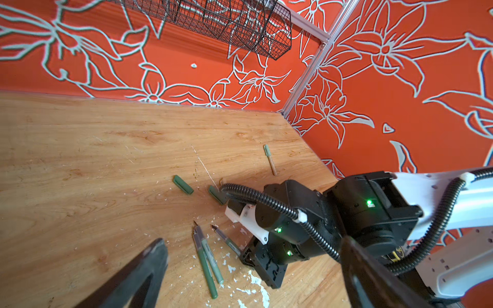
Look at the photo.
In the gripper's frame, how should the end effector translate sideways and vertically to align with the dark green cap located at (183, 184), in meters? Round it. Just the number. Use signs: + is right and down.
(-0.16, 0.17)
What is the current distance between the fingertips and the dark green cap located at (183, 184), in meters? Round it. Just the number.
0.36
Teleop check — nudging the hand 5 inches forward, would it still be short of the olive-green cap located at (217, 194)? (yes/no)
yes
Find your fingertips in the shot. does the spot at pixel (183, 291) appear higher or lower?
lower
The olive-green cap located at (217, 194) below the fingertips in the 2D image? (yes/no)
no
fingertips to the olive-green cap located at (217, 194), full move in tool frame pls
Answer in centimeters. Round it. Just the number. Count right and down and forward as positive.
(-8, 21, 28)
